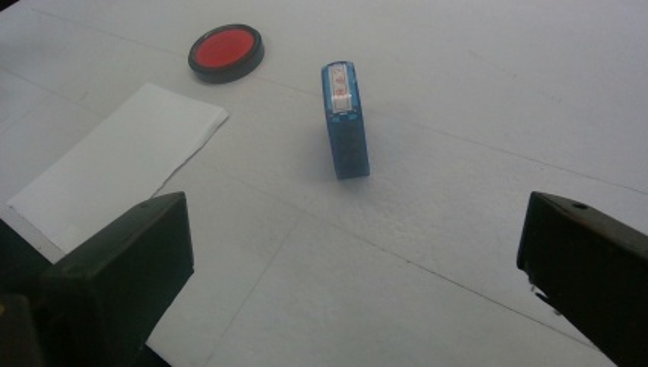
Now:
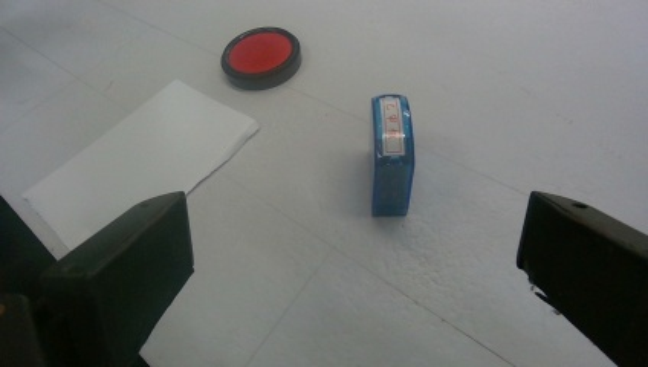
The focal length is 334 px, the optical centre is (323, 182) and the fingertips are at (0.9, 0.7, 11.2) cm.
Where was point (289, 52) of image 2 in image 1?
[251, 44]
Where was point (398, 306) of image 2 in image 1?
[366, 255]
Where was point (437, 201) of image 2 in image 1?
[397, 159]
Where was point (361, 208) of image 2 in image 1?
[327, 174]
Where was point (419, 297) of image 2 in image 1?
[385, 244]
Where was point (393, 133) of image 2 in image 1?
[340, 93]
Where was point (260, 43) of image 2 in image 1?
[224, 40]
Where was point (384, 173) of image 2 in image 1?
[339, 133]
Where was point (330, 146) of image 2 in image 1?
[295, 123]
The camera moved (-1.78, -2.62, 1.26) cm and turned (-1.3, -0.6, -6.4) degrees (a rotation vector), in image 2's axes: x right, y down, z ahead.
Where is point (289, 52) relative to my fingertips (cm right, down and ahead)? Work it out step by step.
In image 1: (251, 44)
Lens distortion: small
Without the rotation = (251, 44) rotated by (1.3, 0.6, 6.4) degrees = (270, 28)
Disparity in y = 28 − 52 = -24 px
Pixels from centre = 28 − 182 = -154 px
Depth = (focal length × move down − pixels from centre × move ahead) / disparity = (334 × (-2.62) − (-154) × 1.26) / (-24) = (-875.08 − (-194.04)) / (-24) = -681.04 / (-24) = 28.4 cm
Right of the camera = (x − centre x) × depth / focal length = (289 − 323) × 28.4 / 334 = -2.9 cm
Down from the camera = (y − centre y) × depth / focal length = (52 − 182) × 28.4 / 334 = -11.1 cm
Offset = (right, down, depth) − fingertips = (-2.9, -11.1, 28.4) − (0.9, 0.7, 11.2) = (-3.8, -11.8, 17.2) cm
Would the fingertips close on that exact spot? no
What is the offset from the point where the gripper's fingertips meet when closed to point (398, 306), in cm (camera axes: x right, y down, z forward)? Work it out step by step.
In image 1: (366, 255)
Lens distortion: small
Without the rotation = (366, 255) rotated by (1.3, 0.6, 6.4) degrees = (361, 252)
Disparity in y = 252 − 306 = -54 px
Pixels from centre = 252 − 182 = 70 px
Depth = (focal length × move down − pixels from centre × move ahead) / disparity = (334 × (-2.62) − 70 × 1.26) / (-54) = (-875.08 − 88.2) / (-54) = -963.28 / (-54) = 17.8 cm
Right of the camera = (x − centre x) × depth / focal length = (398 − 323) × 17.8 / 334 = 4.0 cm
Down from the camera = (y − centre y) × depth / focal length = (306 − 182) × 17.8 / 334 = 6.6 cm
Offset = (right, down, depth) − fingertips = (4.0, 6.6, 17.8) − (0.9, 0.7, 11.2) = (3.1, 5.9, 6.6) cm
Would the fingertips close on that exact spot? no
